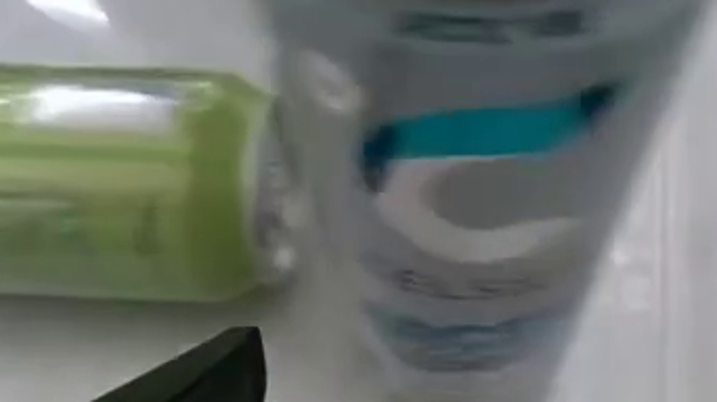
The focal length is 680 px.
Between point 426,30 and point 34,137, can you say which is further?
point 34,137

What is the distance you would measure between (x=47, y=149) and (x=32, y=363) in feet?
0.26

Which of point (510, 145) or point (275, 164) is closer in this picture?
point (510, 145)

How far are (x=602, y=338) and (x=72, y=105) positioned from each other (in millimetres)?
160

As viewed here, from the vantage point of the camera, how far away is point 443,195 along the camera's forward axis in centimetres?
9.0

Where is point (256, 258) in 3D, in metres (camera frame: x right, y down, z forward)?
(-0.026, 0.016, 0.184)

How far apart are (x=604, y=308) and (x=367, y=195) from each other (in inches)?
5.35

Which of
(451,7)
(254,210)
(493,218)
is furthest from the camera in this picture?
(254,210)

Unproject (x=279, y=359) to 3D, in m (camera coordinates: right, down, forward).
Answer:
(-0.023, 0.048, 0.208)

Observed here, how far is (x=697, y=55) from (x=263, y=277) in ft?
0.62

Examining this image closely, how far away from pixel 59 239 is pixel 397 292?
105 millimetres

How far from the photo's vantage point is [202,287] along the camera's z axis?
18.5 cm

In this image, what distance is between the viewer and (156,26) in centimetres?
29.7

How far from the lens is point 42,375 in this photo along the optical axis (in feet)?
0.70

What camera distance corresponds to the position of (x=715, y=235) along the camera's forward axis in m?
0.21

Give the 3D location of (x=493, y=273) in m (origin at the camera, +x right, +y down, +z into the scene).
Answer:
(0.021, 0.011, 0.103)

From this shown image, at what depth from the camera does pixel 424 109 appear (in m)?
0.08

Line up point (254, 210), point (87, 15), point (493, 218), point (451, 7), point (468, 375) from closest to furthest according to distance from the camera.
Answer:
point (451, 7) → point (493, 218) → point (468, 375) → point (254, 210) → point (87, 15)

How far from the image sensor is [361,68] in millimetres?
76

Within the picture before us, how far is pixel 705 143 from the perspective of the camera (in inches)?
9.21

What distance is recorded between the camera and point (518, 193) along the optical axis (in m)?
0.09

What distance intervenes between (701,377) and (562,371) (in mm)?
41

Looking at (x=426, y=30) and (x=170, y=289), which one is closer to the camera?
(x=426, y=30)
